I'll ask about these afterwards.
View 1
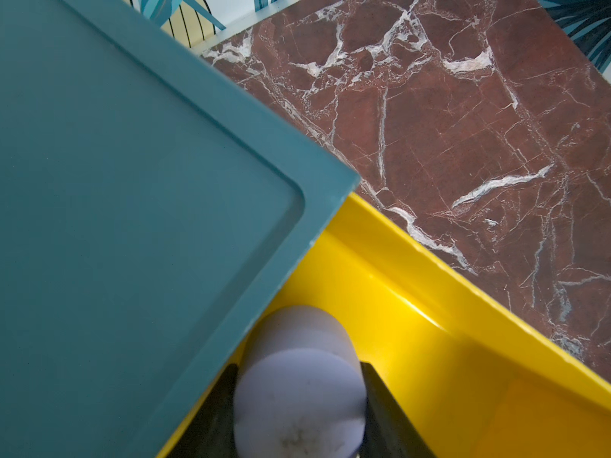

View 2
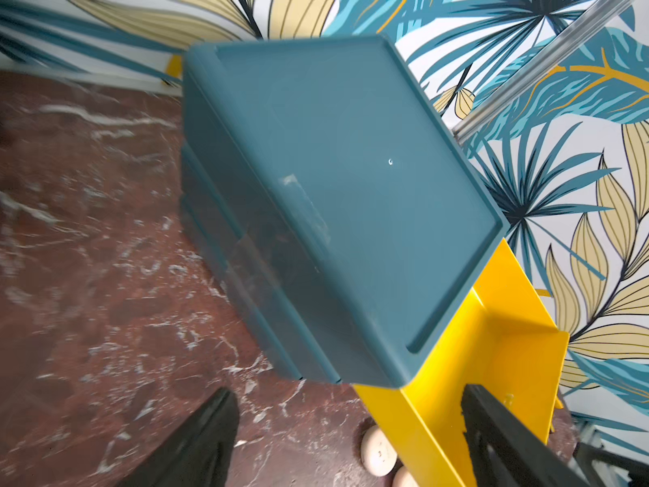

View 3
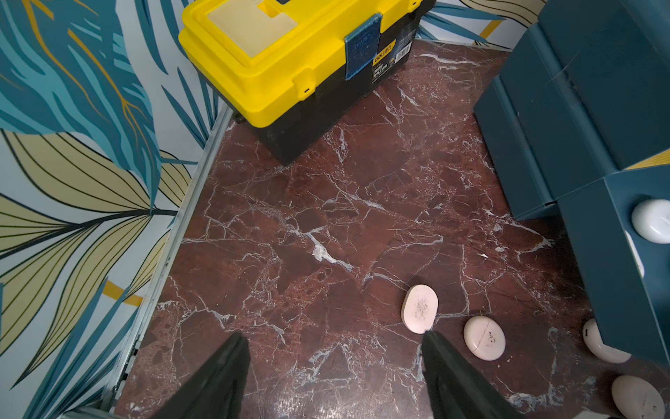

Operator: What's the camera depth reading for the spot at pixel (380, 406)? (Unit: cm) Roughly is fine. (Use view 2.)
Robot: 18 cm
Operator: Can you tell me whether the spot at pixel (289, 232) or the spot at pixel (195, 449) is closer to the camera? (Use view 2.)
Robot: the spot at pixel (195, 449)
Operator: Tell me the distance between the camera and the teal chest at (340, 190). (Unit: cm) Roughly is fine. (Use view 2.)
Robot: 16 cm
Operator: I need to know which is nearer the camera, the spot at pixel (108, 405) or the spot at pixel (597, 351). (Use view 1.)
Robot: the spot at pixel (108, 405)
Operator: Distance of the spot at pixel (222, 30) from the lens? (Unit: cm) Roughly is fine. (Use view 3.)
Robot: 27 cm
